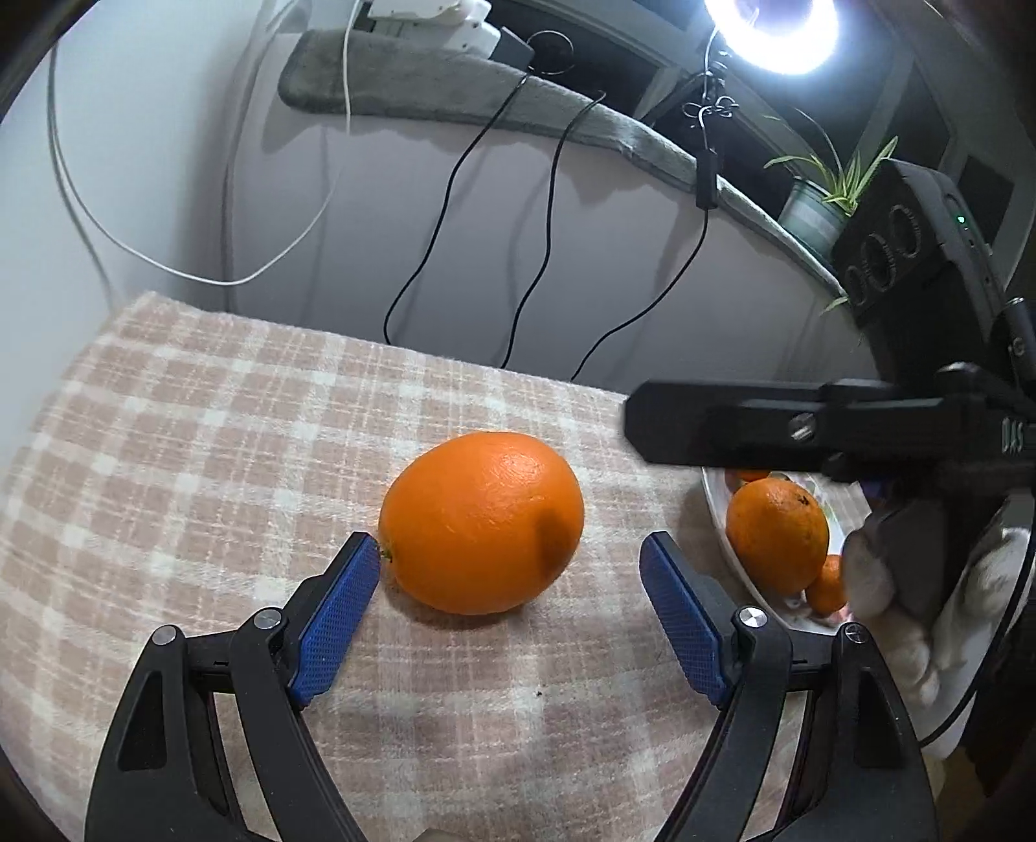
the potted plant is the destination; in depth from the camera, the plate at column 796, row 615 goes farther
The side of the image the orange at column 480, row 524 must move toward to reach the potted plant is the right.
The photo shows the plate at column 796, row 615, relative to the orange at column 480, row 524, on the right.
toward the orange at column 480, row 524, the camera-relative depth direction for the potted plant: closer
